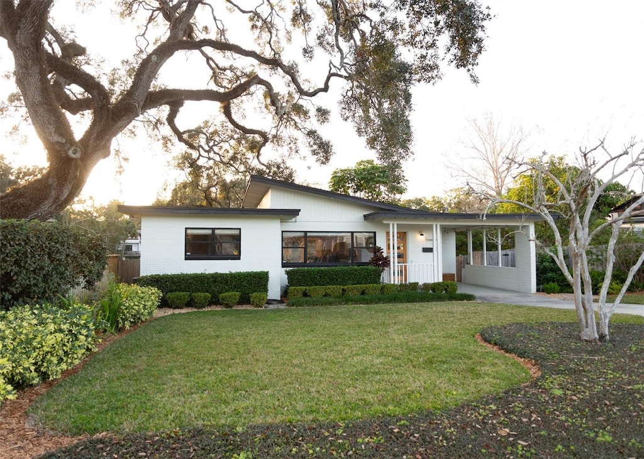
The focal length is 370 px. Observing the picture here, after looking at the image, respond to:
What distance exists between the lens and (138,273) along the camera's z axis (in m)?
13.9

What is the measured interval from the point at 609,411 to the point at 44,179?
1116cm

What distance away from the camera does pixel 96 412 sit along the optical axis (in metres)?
3.66

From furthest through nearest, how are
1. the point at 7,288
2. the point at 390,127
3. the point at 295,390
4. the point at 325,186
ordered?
1. the point at 325,186
2. the point at 390,127
3. the point at 7,288
4. the point at 295,390

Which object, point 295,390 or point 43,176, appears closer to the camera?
point 295,390

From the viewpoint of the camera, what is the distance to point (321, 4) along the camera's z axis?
11578 mm

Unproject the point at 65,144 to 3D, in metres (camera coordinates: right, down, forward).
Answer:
(-5.84, -1.93, 8.48)

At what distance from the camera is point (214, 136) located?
17672 millimetres

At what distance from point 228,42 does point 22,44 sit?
6.85 metres

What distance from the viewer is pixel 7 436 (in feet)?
10.7

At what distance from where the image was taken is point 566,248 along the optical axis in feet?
49.3

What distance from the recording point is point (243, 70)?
14.6 m

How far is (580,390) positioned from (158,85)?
14932mm

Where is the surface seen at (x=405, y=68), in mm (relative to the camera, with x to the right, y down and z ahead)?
(2339, -4536, 10445)

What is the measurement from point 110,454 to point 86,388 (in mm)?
1806

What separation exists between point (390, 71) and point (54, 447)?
34.7ft

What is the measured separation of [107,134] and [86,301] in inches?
163

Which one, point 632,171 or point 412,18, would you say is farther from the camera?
point 412,18

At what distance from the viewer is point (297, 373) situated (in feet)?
15.9

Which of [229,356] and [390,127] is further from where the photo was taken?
[390,127]

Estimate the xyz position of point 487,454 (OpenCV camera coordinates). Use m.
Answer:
(1.28, 1.74, 2.88)

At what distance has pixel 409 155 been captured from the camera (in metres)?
12.2

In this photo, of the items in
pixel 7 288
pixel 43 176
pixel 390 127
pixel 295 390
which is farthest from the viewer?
pixel 390 127
